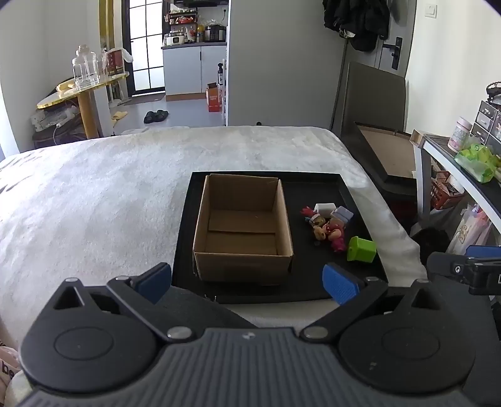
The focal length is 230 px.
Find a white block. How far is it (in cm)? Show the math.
Position in the image: (324, 209)
Endpoints: (313, 211), (334, 210)
Size in the image = sqrt((334 - 313)^2 + (211 - 210)^2) = 21 px
Physical size: about 4.5 cm
Distance from the camera = focal length * physical size / size in the image = 230 * 4.5 / 21 = 49.3 cm
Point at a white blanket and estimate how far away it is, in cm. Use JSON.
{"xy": [94, 203], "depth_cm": 50.6}
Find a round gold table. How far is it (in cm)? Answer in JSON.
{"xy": [78, 91], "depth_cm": 69.0}
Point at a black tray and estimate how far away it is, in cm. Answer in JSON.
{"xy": [313, 282], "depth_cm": 38.0}
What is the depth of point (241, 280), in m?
0.357
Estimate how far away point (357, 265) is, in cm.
40.3
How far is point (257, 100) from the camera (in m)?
1.590
